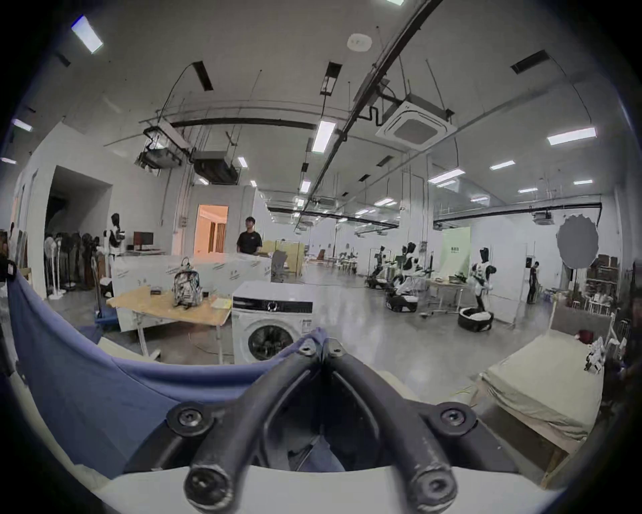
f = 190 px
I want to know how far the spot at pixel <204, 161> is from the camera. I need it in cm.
Its depth is about 406.7 centimetres.
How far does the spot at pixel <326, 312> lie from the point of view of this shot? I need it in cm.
It's about 375.2 centimetres away.
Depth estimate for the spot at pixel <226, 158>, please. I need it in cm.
429.8 centimetres, roughly.
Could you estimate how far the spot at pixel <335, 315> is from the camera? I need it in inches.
It's about 143.0 inches away.
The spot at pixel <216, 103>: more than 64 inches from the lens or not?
yes
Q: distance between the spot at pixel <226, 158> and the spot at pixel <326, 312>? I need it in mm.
I'd say 4665 millimetres.
